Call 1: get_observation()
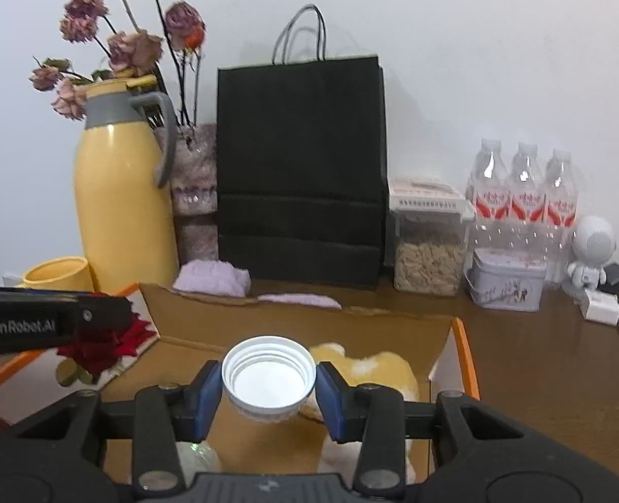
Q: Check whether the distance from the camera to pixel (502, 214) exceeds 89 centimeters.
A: Nope.
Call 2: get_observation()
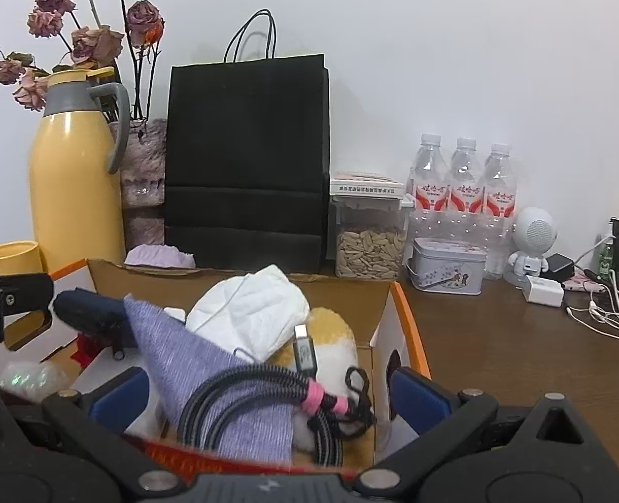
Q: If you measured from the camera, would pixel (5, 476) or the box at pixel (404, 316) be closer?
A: pixel (5, 476)
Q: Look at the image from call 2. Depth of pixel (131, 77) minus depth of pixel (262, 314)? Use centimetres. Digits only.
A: 31.0
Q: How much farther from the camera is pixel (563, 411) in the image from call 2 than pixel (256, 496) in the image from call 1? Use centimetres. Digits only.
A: 2.2
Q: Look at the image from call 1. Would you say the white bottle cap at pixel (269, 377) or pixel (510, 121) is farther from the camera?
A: pixel (510, 121)
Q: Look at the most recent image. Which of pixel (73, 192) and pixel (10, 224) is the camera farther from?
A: pixel (10, 224)
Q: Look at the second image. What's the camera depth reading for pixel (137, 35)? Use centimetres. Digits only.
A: 44.8
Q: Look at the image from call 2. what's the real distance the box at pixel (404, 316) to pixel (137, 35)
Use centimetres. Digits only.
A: 51.5
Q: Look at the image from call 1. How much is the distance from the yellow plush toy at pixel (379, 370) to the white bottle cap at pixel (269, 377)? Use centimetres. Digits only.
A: 14.0
